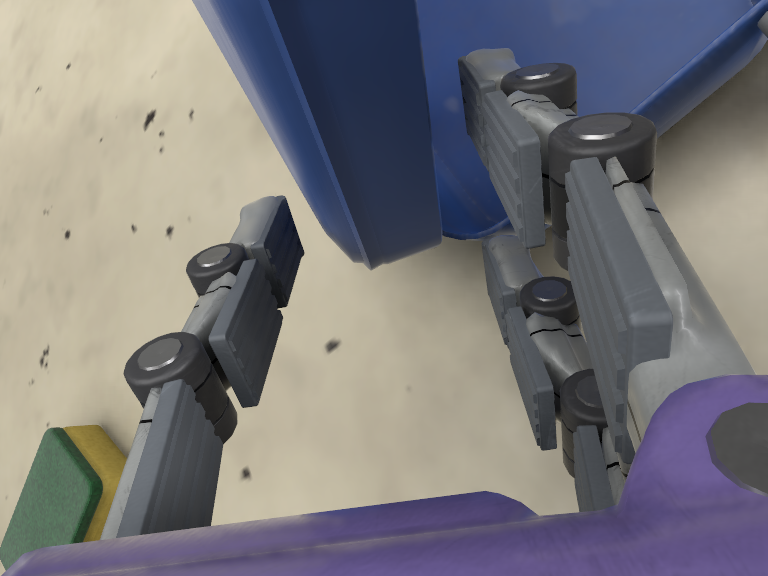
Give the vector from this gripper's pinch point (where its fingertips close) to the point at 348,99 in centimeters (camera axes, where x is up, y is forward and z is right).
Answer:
(2.3, -4.2, -0.7)

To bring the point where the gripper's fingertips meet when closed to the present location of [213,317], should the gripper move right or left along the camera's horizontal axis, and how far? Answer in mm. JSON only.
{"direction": "left", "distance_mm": 36}

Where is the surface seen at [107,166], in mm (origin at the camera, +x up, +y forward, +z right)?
(88, 398, -201)

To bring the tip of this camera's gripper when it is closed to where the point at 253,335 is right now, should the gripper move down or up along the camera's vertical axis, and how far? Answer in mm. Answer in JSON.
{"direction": "down", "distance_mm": 23}

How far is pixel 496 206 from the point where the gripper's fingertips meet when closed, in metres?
0.090

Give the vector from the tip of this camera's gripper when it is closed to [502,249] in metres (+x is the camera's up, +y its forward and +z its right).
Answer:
(-0.002, 0.013, 0.035)

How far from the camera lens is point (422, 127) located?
11.8cm

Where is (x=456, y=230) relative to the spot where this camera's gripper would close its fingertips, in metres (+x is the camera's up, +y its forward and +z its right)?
(0.007, 0.049, 0.026)

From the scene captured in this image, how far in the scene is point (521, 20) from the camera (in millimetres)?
227

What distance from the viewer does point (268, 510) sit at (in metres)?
0.271

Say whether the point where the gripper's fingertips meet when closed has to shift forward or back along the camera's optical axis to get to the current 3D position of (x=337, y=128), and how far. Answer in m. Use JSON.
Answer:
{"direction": "back", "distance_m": 0.037}

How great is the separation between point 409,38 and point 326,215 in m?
0.056

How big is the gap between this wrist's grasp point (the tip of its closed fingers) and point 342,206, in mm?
17

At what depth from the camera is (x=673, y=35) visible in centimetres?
19.4

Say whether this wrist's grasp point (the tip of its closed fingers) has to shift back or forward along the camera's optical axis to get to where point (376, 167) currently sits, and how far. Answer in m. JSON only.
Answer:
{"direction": "back", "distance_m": 0.022}

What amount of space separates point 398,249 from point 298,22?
0.263 feet

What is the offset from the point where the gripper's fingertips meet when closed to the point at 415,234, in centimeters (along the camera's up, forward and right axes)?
(0.2, 0.9, 0.9)

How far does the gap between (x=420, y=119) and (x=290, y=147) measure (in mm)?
29

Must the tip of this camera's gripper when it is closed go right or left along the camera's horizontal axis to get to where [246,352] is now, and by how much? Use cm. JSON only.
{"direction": "left", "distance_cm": 2.8}

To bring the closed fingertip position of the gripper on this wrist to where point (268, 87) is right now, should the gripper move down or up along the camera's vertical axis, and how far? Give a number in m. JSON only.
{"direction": "up", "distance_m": 0.025}
